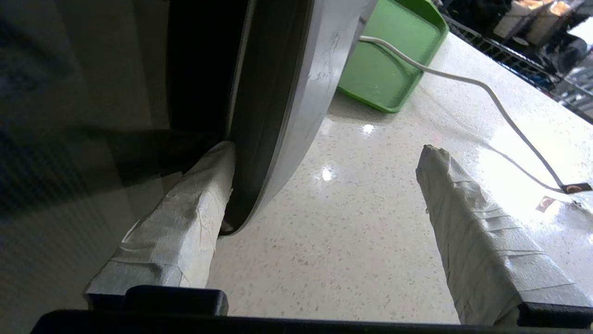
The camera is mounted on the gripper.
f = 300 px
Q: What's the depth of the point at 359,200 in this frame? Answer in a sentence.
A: I'd estimate 30.6 cm.
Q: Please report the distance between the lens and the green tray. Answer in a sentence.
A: It's about 46.1 cm away.
